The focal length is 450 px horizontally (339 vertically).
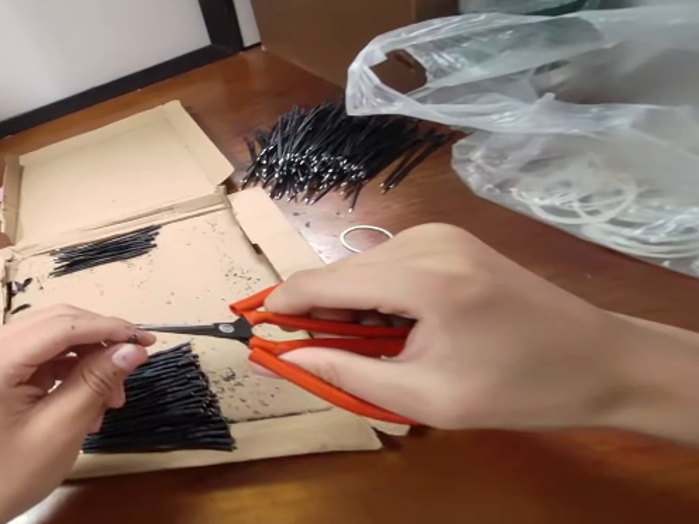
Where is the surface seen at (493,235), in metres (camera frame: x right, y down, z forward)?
(0.076, -0.024, 0.374)

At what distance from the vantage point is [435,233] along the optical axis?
7.57 inches

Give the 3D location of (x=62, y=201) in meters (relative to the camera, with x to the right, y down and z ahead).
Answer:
(-0.250, -0.076, 0.398)

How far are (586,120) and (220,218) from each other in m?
0.202

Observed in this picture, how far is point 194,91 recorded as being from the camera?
2.076ft

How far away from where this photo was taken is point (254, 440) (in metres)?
0.254

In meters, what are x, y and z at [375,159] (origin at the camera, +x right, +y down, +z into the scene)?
(0.021, -0.105, 0.419)

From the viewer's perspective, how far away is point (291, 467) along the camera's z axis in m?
0.256

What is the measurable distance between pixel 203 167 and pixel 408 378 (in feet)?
1.035

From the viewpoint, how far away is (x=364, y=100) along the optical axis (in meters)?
0.316

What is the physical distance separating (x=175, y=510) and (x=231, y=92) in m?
0.649

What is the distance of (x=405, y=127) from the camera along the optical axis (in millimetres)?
451

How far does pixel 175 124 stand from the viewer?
488mm

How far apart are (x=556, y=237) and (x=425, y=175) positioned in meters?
0.090

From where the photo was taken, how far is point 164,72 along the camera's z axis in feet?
1.981

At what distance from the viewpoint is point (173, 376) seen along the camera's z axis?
26.7cm
